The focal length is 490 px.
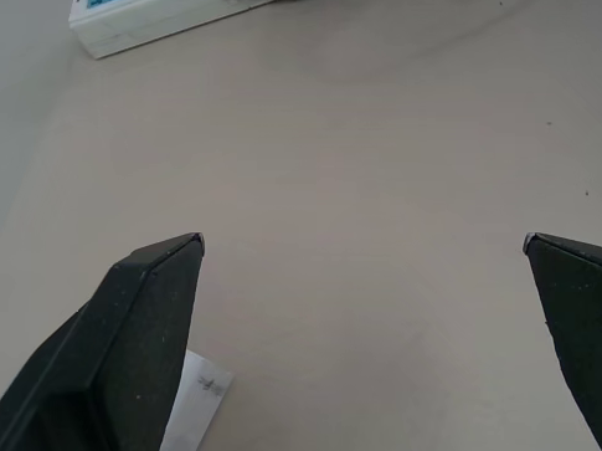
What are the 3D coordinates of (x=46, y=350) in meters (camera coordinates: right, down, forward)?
(-0.032, 0.016, 0.063)

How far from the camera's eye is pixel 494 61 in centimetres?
26.4

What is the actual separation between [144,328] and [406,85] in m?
0.24

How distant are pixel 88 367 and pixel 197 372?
0.485ft

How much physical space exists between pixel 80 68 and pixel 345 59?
215 millimetres

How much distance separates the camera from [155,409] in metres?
0.08

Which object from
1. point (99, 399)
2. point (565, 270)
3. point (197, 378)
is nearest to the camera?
point (99, 399)

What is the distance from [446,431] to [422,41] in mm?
216

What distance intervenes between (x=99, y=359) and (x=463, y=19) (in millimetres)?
290

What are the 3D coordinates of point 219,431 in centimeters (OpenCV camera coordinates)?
(-3.4, 8.6, 20.7)

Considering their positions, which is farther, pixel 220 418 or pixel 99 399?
pixel 220 418

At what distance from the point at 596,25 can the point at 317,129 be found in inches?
6.40

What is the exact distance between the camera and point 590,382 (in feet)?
0.26

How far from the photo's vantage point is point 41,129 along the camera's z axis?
14.07 inches

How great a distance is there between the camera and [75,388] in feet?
0.19

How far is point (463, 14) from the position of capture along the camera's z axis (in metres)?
0.29

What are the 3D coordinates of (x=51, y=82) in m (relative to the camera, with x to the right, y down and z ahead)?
(-0.194, -0.112, 0.382)

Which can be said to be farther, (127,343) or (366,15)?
(366,15)

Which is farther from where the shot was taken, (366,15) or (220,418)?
(366,15)

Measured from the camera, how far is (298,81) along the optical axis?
302mm

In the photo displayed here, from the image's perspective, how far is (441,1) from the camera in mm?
297

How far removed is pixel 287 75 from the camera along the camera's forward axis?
30.8cm

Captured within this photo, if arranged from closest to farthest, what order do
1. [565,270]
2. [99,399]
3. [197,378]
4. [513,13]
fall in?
[99,399] < [565,270] < [197,378] < [513,13]
